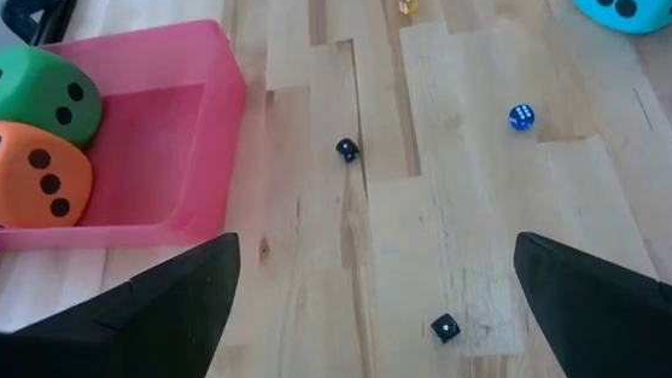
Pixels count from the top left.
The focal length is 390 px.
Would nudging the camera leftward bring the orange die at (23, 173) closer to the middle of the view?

Yes

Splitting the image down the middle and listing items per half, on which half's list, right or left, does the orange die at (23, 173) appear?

Left

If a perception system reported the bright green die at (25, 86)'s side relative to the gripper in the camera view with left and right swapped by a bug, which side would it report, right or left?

Right

